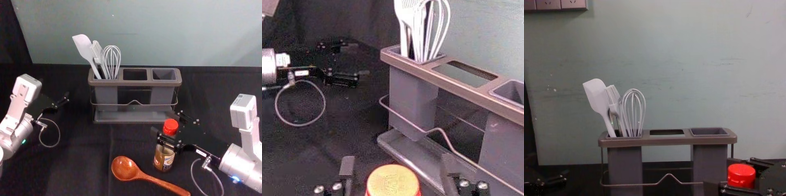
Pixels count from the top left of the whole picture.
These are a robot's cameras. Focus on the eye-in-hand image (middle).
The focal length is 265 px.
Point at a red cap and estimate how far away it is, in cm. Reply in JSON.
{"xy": [393, 191], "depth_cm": 13.8}
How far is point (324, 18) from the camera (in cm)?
89.5
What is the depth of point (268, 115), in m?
0.501
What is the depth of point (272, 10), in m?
0.338
